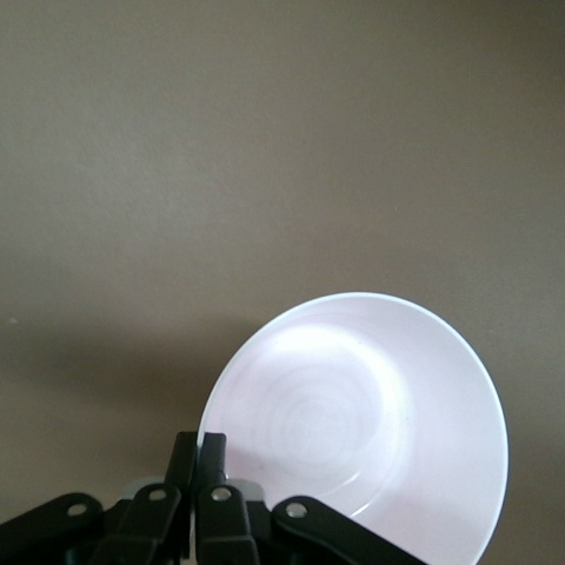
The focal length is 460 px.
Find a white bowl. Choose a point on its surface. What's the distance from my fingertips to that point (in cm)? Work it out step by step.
Where the fingertips would meet: at (199, 460), depth ≈ 16.4 cm
White bowl: at (357, 405), depth ≈ 20.1 cm
Forward = object depth - fingertip depth = 20.1 - 16.4 = 3.7 cm
Right of the fingertips ≈ 6.7 cm
Down from the fingertips ≈ -1.0 cm
Distance = √(forward² + right² + down²) = √(3.7² + 6.7² + (-1.0)²) = 7.7 cm
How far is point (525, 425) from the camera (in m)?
0.37
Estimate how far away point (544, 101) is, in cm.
35.2
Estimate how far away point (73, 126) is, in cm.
29.5
